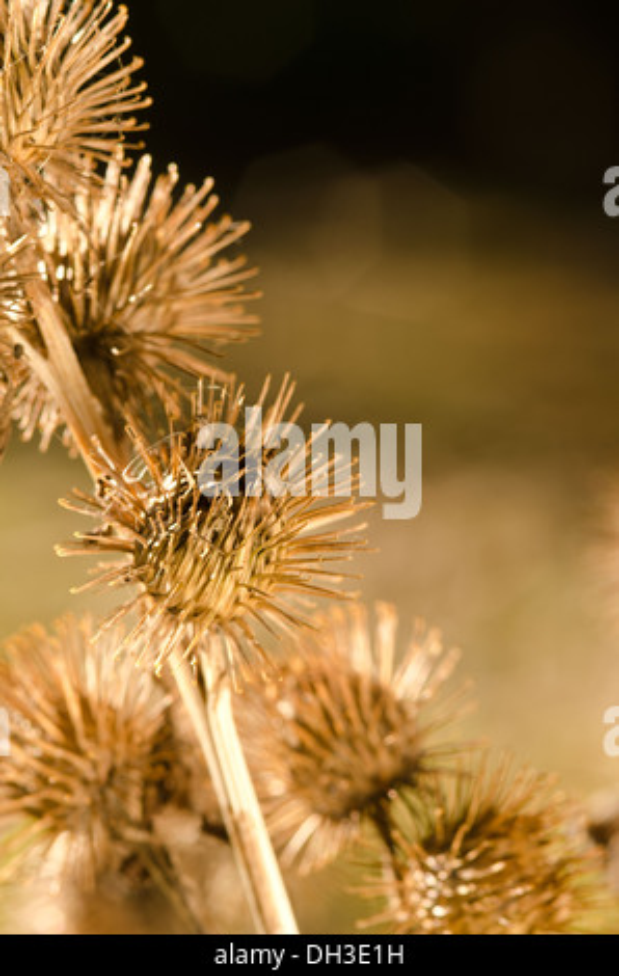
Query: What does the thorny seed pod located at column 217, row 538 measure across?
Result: 1.1in or so.
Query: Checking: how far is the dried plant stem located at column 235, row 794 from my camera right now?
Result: About 6.8in from the camera.
